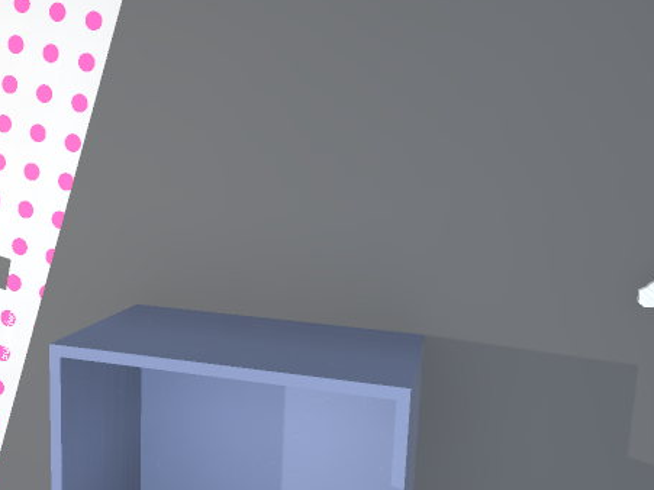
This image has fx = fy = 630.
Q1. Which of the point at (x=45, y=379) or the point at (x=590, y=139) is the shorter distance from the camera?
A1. The point at (x=590, y=139) is nearer the lens.

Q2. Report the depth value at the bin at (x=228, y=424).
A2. 9.2 inches from the camera.

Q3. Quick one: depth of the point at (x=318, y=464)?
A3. Around 9.0 inches.

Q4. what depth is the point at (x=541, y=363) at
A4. I'd say 8.2 inches.

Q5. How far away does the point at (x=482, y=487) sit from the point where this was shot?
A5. About 8.7 inches.

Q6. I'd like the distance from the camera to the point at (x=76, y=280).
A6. The camera is 9.6 inches from the point at (x=76, y=280).

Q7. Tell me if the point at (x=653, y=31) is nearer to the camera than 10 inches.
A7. yes

